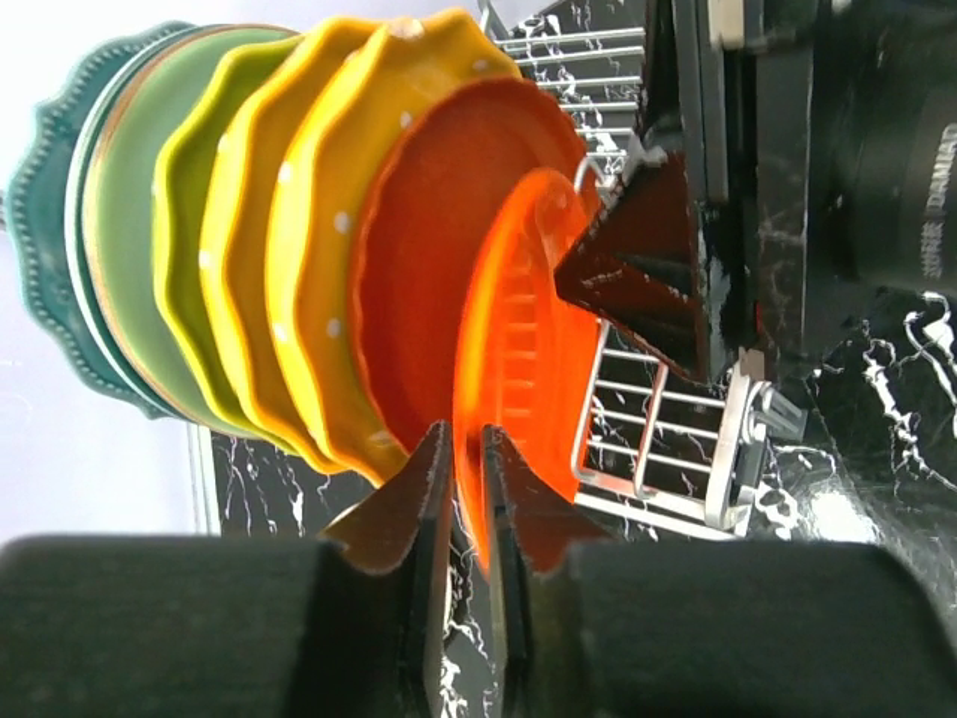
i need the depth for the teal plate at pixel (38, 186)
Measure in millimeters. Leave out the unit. 233
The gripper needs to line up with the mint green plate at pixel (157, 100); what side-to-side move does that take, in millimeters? left 121
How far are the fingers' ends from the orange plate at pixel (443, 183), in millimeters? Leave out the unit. 117
